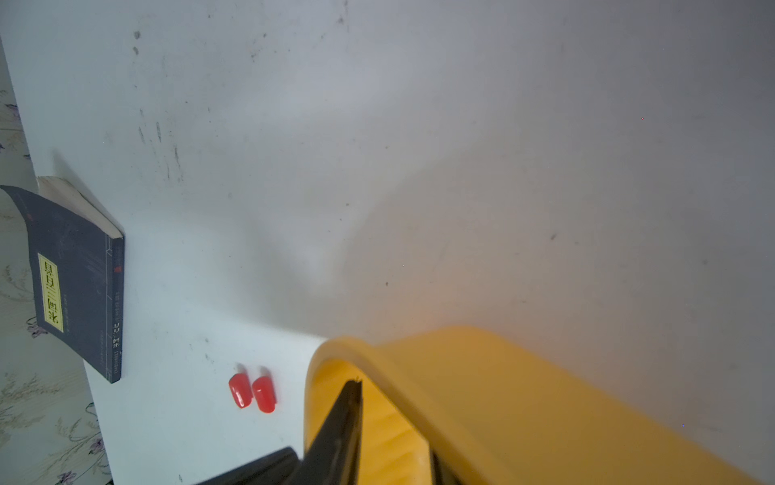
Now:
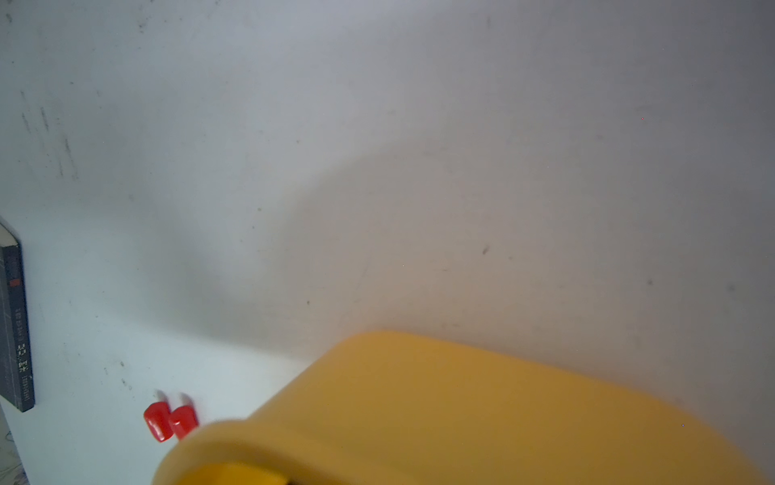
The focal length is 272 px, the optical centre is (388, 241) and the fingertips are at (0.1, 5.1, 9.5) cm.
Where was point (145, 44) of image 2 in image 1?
[255, 72]
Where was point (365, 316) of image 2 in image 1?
[439, 296]
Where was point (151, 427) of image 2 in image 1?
[234, 394]
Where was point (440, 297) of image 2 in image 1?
[509, 278]
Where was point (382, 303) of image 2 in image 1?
[455, 284]
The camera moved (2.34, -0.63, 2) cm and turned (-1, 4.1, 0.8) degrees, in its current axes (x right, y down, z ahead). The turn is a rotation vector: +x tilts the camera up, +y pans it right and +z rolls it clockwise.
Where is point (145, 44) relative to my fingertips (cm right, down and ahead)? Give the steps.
In image 1: (255, 72)
Lens distortion: small
Without the rotation = (255, 72) rotated by (1, -4.1, -0.8) degrees = (226, 61)
Shift in x = 226 - 145 = 81 px
Pixels from centre = 226 - 388 = -162 px
Depth = (focal length · move right - pixels from centre · move ahead) / shift = (272 · 2.34 - (-162) · 2) / 81 = (636.48 - (-324)) / 81 = 960.48 / 81 = 11.9 cm
Right of the camera ≈ -10.7 cm
Down from the camera ≈ -8.0 cm
Offset = (right, down, depth) - fingertips = (-10.7, -8.0, 11.9) - (0.1, 5.1, 9.5) = (-10.8, -13.1, 2.4) cm
Between the fingers? no
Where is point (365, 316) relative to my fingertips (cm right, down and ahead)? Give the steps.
In image 1: (439, 296)
Lens distortion: small
Without the rotation = (439, 296) rotated by (1, -4.1, -0.8) degrees = (420, 290)
Shift in x = 420 - 365 = 55 px
Pixels from centre = 420 - 388 = 32 px
Depth = (focal length · move right - pixels from centre · move ahead) / shift = (272 · 2.34 - 32 · 2) / 55 = (636.48 - 64) / 55 = 572.48 / 55 = 10.4 cm
Right of the camera ≈ -0.9 cm
Down from the camera ≈ 2.7 cm
Offset = (right, down, depth) - fingertips = (-0.9, 2.7, 10.4) - (0.1, 5.1, 9.5) = (-1.0, -2.4, 0.9) cm
Between the fingers? no
